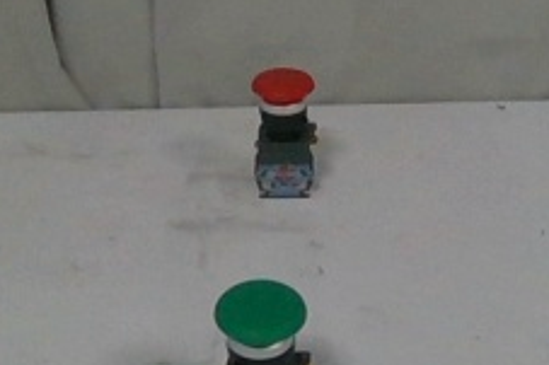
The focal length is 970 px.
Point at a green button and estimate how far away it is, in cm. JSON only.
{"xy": [257, 313], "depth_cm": 39.4}
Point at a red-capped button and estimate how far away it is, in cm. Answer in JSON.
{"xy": [279, 88], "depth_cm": 57.5}
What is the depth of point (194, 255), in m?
0.56
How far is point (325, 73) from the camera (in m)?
0.69
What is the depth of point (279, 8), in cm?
65.1
